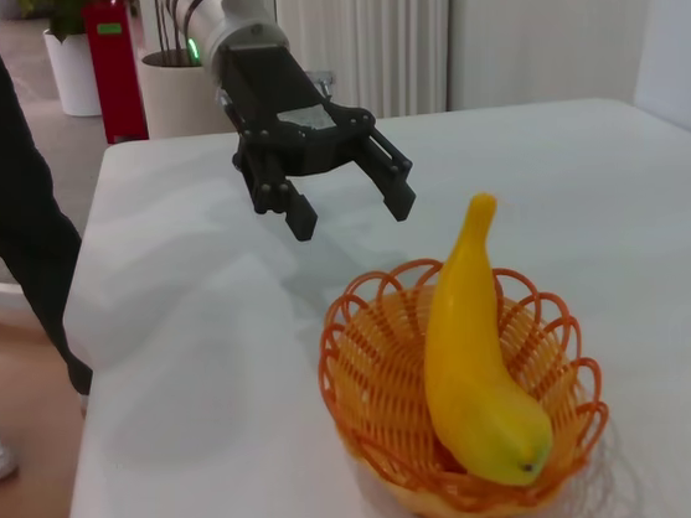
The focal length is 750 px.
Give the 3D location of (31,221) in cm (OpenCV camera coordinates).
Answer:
(-56.1, -6.8, 135.6)

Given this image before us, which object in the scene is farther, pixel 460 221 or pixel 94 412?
pixel 460 221

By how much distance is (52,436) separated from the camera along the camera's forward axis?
147.3 centimetres

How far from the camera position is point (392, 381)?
1.258ft

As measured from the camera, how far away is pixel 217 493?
342 millimetres

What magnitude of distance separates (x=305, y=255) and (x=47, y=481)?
103.1cm

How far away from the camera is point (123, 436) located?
0.38m

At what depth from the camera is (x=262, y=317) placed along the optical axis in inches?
18.93

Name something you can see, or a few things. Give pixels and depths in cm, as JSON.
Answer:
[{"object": "red bin", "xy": [115, 68], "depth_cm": 298.6}, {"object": "basket", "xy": [376, 376], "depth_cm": 38.2}, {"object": "person", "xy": [3, 253], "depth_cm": 138.1}]

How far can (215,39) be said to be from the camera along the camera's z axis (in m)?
0.49

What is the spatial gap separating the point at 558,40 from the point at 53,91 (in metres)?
3.20

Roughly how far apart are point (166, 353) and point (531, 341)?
0.693ft

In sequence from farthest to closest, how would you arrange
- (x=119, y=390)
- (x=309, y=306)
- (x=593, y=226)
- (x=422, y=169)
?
1. (x=422, y=169)
2. (x=593, y=226)
3. (x=309, y=306)
4. (x=119, y=390)

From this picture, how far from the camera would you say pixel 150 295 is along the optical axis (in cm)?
51.3

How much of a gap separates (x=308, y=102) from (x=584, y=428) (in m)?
0.25

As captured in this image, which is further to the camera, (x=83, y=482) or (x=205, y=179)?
(x=205, y=179)

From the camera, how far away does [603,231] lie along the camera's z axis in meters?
0.58

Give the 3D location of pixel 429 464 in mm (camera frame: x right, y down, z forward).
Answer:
(39, 95, 346)
